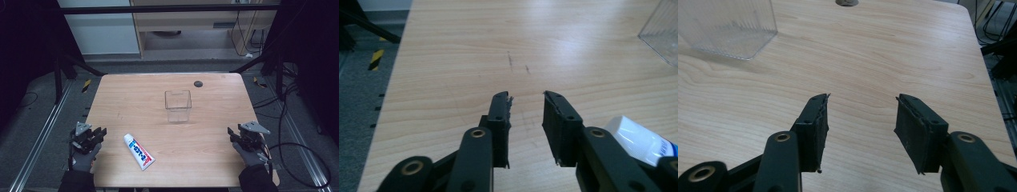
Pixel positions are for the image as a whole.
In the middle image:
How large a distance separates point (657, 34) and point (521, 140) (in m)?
0.28

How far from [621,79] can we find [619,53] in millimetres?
57

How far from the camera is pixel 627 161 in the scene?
0.180 feet

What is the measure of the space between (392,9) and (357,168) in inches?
42.64

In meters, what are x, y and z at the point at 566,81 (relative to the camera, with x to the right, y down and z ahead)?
(0.074, -0.018, 0.222)

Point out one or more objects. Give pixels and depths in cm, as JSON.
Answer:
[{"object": "tube", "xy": [639, 140], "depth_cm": 13.7}]

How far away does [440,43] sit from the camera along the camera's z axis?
0.25 meters

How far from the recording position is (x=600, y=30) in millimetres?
302

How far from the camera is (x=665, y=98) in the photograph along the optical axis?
0.710 ft

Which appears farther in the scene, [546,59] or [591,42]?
[591,42]

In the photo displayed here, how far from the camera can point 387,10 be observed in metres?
1.23

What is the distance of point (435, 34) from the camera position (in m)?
0.26

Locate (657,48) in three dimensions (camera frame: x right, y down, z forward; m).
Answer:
(0.235, -0.074, 0.272)

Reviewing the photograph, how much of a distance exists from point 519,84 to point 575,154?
5.63 inches

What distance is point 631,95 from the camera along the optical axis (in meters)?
0.21

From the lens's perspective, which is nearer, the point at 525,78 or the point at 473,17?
the point at 525,78

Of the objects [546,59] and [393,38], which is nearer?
[546,59]

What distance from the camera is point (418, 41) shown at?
0.825 ft
